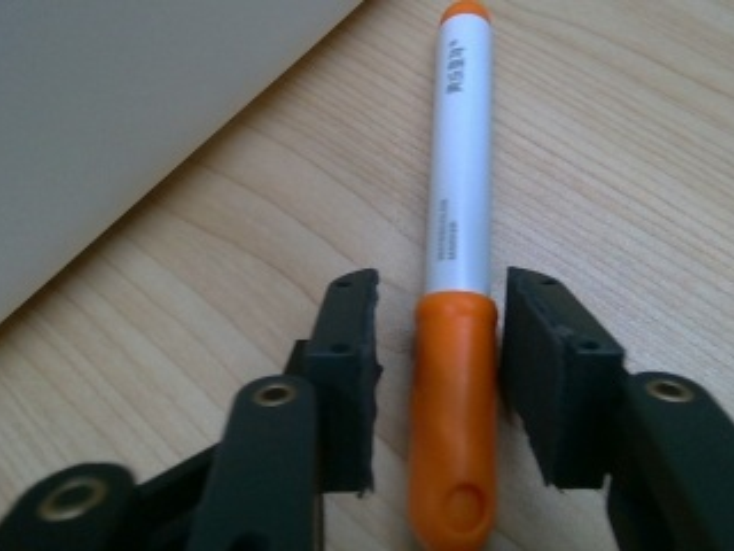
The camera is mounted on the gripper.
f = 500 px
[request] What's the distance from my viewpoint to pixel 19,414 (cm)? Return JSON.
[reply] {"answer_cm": 11.2}
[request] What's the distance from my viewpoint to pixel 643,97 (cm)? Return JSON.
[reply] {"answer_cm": 13.5}
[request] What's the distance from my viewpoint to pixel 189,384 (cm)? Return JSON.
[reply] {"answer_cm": 11.2}
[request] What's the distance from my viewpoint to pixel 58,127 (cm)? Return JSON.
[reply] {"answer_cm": 9.2}
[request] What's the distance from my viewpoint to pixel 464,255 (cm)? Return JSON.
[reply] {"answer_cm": 9.2}
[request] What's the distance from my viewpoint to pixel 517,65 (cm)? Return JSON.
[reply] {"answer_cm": 14.2}
